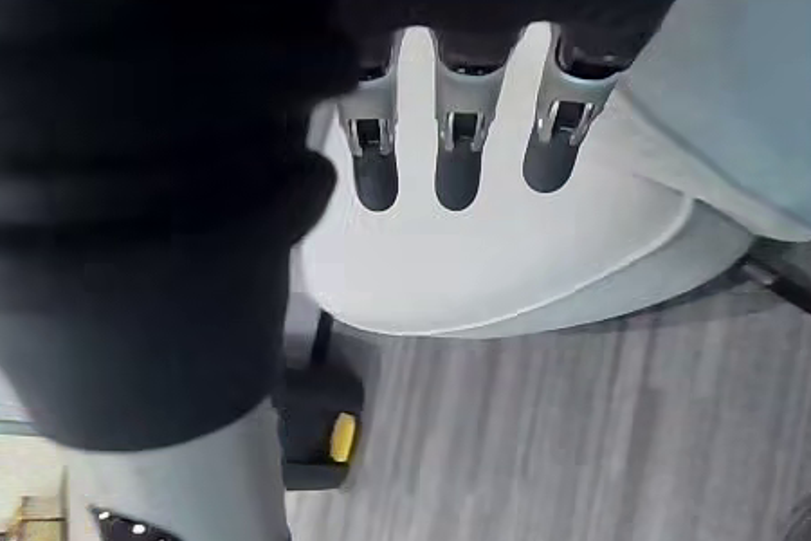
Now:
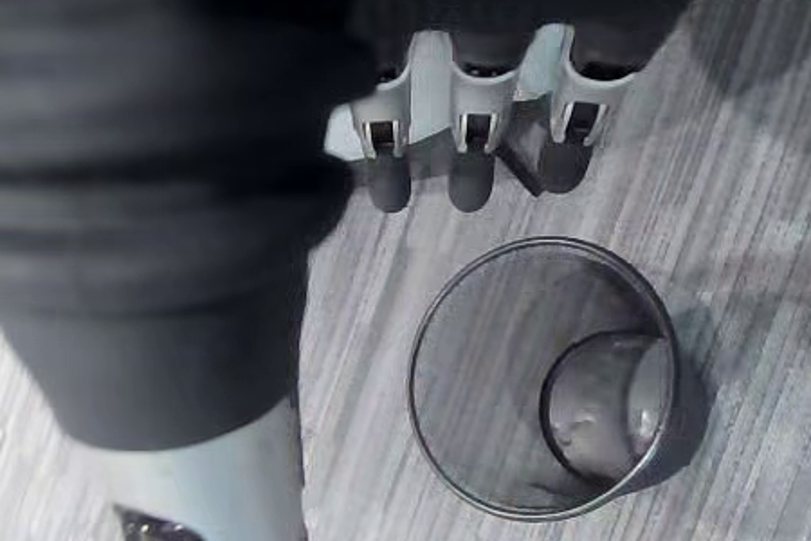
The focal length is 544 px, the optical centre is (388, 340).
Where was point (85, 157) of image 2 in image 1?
on the gripper
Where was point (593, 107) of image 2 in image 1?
on the gripper
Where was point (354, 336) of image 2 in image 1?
[604, 496]
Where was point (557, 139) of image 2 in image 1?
on the gripper
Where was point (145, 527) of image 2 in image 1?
on the gripper
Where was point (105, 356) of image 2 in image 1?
on the gripper
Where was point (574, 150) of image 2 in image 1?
on the gripper
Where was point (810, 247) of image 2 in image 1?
out of view
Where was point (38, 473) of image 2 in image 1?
out of view
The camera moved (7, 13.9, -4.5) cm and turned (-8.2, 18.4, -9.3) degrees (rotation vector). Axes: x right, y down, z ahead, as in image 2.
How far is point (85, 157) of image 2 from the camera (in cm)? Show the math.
Same point in image 1: it moves with the camera, so can't triangulate
Depth ≈ 4.0 cm
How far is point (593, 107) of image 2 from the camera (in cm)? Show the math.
Same point in image 1: it moves with the camera, so can't triangulate
Depth ≈ 11.5 cm
